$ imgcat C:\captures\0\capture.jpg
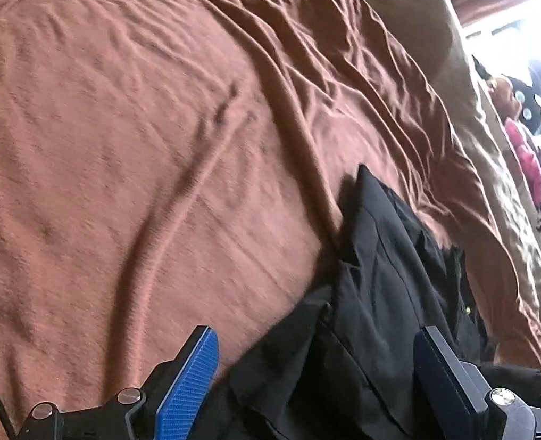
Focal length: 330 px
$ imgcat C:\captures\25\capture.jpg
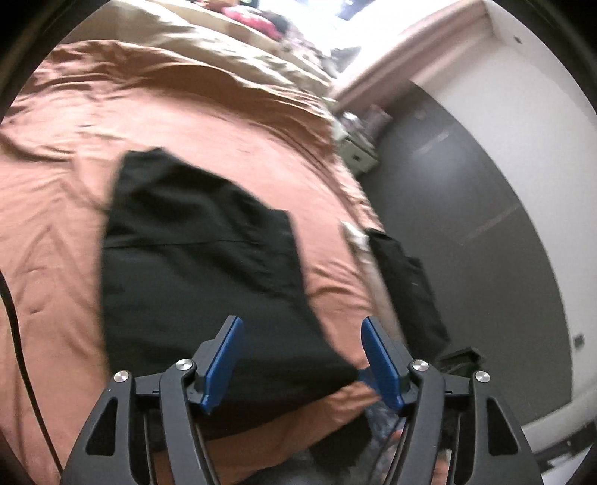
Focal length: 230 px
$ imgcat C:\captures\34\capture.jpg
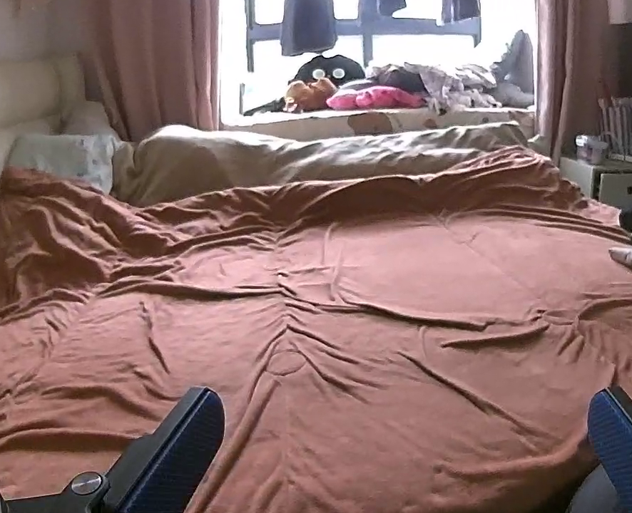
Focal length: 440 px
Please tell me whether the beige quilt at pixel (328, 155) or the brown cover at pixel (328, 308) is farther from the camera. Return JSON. {"value": "beige quilt"}
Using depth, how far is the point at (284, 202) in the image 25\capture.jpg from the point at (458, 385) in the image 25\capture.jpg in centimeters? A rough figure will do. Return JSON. {"value_cm": 47}
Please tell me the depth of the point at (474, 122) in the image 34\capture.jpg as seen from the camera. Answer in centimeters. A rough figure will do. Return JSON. {"value_cm": 189}
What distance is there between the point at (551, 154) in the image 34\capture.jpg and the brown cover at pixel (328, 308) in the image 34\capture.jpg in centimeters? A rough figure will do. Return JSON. {"value_cm": 162}
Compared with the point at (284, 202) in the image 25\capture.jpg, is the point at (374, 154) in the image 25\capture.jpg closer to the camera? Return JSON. {"value": false}
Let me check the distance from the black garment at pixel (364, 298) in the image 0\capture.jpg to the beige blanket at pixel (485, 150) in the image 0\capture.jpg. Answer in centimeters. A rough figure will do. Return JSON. {"value_cm": 78}
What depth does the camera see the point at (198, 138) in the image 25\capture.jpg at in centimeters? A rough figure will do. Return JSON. {"value_cm": 42}
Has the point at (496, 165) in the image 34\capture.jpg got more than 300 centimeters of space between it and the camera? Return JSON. {"value": false}
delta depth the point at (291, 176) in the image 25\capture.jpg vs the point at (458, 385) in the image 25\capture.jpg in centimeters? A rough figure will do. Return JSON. {"value_cm": 51}
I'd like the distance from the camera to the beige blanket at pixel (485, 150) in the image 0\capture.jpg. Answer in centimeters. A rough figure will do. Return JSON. {"value_cm": 76}
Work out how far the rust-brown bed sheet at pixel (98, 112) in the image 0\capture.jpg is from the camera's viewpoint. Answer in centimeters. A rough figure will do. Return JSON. {"value_cm": 17}
